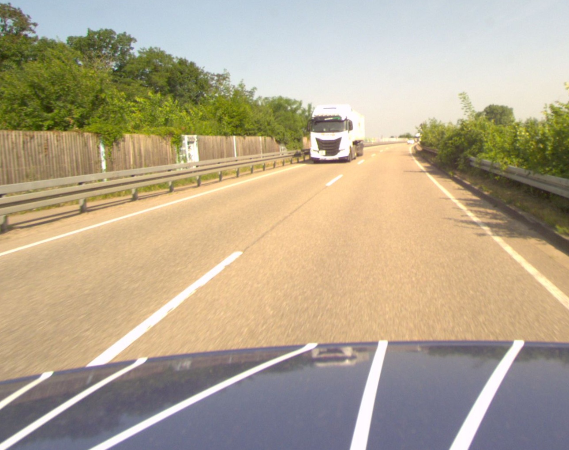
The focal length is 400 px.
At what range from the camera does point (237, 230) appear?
27.1ft

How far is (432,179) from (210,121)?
615 inches

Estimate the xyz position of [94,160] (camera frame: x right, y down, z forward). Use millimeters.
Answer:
(-6125, -2322, 15334)

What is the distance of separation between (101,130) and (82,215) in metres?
5.37

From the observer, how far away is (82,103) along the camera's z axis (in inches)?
622

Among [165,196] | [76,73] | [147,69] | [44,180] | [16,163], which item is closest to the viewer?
[16,163]

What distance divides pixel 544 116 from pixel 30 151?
13.4 metres

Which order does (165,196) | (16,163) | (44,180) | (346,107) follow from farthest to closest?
(346,107)
(165,196)
(44,180)
(16,163)

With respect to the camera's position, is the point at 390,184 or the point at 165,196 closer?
the point at 390,184

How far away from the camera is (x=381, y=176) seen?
16.6 meters

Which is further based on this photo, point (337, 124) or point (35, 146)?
point (337, 124)

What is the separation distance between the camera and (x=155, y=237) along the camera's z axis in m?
8.29

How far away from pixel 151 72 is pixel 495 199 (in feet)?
196

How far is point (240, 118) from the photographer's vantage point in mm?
26995

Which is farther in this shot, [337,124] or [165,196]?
[337,124]

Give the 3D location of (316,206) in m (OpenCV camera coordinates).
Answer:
(0.86, -0.46, 10.24)

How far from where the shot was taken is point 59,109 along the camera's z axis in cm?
1592

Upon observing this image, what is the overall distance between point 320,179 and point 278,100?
78.5 ft

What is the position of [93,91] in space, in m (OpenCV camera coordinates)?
(-6.57, -4.85, 15.72)

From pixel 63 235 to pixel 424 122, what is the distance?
29098mm

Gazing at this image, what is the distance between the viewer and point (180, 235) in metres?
8.31

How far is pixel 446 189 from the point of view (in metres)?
12.0

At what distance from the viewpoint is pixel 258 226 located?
850 centimetres
